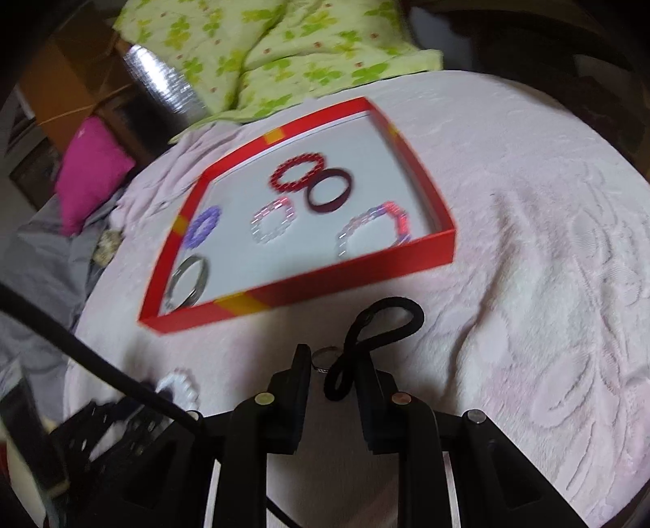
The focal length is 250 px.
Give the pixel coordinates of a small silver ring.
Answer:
(325, 355)

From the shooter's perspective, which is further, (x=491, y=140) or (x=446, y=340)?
(x=491, y=140)

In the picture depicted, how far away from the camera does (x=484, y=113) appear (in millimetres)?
230

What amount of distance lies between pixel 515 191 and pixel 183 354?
0.306m

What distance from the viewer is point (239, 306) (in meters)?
0.157

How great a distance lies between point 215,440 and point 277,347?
8.9 centimetres

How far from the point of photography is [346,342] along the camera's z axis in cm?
12.8

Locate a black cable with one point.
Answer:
[101, 365]

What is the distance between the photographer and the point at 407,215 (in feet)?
0.541

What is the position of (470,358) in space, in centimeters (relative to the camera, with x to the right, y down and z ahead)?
(6.7, 4.2, 9.5)

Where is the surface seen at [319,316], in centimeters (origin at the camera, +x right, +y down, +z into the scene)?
(-0.3, 3.2, 15.0)

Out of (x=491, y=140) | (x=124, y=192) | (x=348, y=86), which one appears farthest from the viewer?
(x=124, y=192)

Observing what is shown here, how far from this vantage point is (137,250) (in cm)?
38.5

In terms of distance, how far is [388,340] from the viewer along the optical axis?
114 mm

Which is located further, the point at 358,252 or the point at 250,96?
the point at 250,96

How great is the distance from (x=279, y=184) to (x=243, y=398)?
0.641ft

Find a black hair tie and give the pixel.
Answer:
[381, 324]

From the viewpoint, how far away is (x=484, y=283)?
0.122m

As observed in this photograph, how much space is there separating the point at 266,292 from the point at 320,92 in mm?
539

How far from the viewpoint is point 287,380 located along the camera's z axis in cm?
8.6
